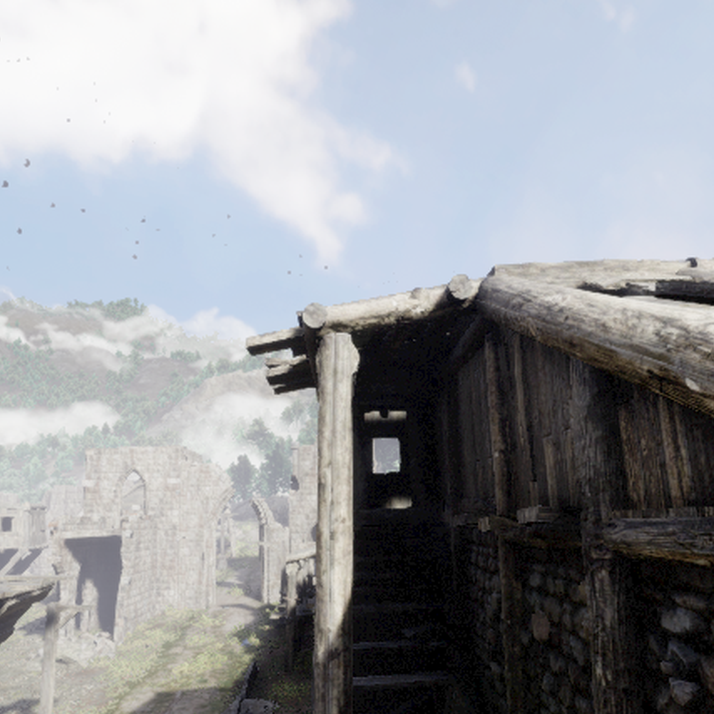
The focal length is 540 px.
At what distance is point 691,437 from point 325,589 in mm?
4234

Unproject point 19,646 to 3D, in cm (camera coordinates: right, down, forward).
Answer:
(-1877, 1626, 2928)

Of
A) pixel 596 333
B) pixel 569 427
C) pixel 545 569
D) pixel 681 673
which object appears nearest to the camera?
pixel 681 673

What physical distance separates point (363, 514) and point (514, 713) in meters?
5.38

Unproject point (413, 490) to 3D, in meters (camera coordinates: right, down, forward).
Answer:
(1.19, 2.78, 10.68)

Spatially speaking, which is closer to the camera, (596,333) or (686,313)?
(686,313)

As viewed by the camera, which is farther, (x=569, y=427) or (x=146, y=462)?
(x=146, y=462)

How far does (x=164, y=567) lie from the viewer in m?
33.7

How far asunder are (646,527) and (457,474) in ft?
17.8

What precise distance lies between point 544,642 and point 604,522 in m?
1.96

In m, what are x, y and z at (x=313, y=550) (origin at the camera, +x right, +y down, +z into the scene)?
(-1.95, 8.97, 23.79)

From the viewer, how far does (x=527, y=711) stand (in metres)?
5.17

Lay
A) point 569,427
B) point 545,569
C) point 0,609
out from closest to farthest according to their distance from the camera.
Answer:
1. point 569,427
2. point 545,569
3. point 0,609

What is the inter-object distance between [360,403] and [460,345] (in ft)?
11.6

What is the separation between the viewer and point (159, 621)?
31394mm

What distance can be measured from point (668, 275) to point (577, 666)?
16.5ft

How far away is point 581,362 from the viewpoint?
4.13 metres

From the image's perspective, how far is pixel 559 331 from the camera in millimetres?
4423

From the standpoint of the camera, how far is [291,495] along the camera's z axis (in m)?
35.8

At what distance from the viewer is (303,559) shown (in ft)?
78.0

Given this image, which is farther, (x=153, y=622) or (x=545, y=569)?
(x=153, y=622)

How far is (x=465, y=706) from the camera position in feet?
22.5

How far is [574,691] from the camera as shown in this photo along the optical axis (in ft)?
13.6
